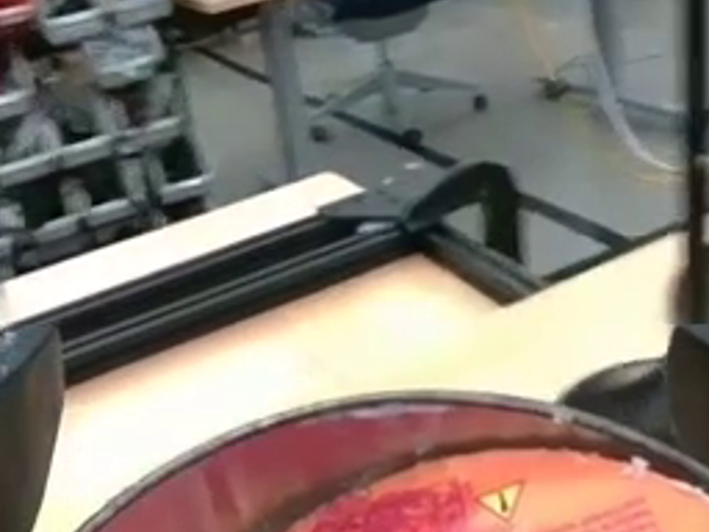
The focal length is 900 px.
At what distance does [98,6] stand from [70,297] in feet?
5.074

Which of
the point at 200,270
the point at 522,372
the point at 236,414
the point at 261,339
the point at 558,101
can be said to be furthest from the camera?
the point at 558,101

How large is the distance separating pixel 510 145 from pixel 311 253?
8.076ft

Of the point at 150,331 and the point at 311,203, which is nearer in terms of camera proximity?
the point at 150,331

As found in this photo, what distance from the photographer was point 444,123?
10.813 feet

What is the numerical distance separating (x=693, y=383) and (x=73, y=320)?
0.544 m

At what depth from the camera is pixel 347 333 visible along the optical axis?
0.569 meters

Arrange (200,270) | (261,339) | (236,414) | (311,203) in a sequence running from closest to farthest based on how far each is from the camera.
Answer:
(236,414), (261,339), (200,270), (311,203)

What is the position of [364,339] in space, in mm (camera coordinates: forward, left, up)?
(560, -4, -45)

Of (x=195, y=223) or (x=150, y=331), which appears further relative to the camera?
(x=195, y=223)

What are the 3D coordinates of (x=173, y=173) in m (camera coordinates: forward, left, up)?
(2.334, 0.485, 0.246)

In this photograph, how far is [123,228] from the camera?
2.260 metres

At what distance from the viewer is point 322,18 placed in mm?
3049

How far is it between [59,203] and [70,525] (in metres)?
1.868

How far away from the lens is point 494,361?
0.891 ft

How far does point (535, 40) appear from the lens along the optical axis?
13.092ft

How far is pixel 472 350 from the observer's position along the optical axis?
0.278m

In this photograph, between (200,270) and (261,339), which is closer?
(261,339)

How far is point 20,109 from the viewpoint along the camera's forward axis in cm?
205.0

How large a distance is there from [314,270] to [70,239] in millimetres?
1743

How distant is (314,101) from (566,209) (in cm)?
128.8

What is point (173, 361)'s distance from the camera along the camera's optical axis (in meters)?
0.567

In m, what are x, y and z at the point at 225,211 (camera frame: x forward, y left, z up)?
(0.745, 0.109, 0.046)
